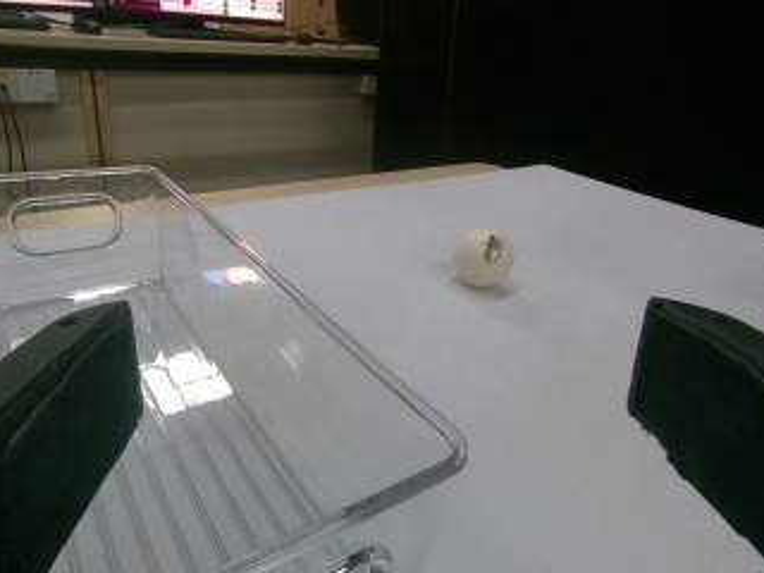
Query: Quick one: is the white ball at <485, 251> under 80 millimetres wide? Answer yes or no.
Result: Yes
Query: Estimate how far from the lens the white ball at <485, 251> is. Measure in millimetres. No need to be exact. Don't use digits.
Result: Three hundred thirty-three millimetres
